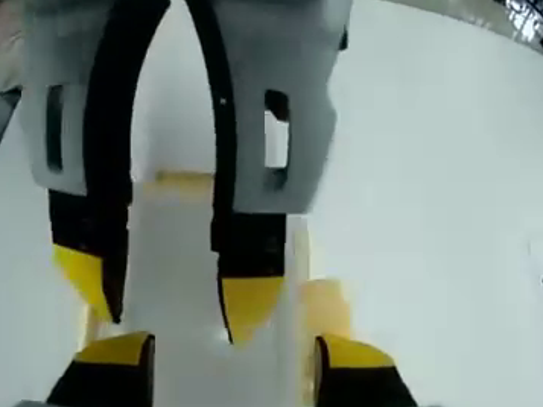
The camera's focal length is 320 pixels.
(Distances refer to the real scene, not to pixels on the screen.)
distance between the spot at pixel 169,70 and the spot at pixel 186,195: 15.9 cm
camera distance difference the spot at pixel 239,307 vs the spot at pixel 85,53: 3.8 cm
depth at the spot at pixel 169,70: 31.4 cm
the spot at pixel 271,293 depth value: 10.4 cm
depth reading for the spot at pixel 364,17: 42.3 cm
